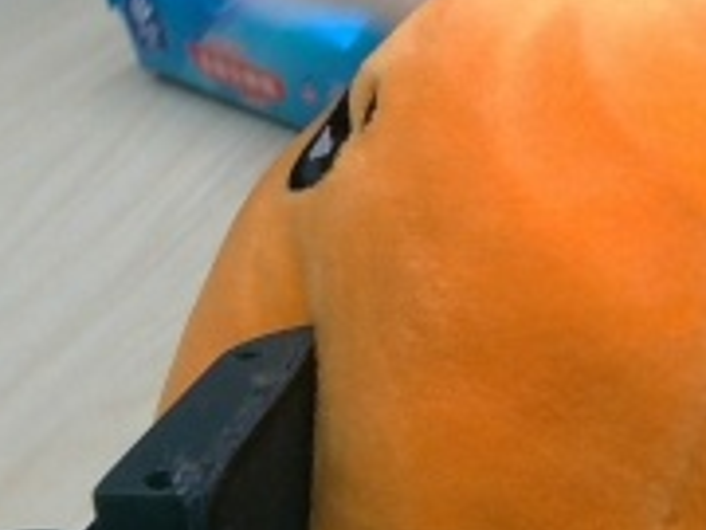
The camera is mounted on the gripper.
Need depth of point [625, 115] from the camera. Estimated at 2.7 inches.
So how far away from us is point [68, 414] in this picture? It's 9.9 inches away.
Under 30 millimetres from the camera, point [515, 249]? No
